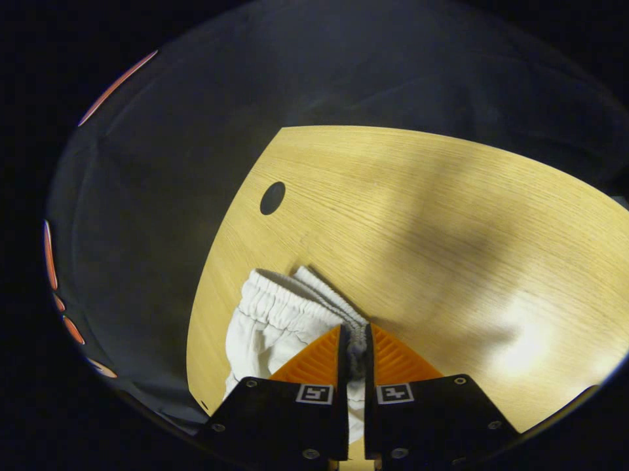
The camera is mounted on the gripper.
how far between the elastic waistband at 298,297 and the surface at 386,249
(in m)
They're about 0.083 meters apart.

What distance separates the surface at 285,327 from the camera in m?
Roughly 0.165 meters from the viewpoint.

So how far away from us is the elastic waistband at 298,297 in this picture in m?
I'd say 0.162 meters.

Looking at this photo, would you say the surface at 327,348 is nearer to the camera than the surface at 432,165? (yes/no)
yes

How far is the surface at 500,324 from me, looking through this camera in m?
The camera is 0.080 meters from the surface at 500,324.

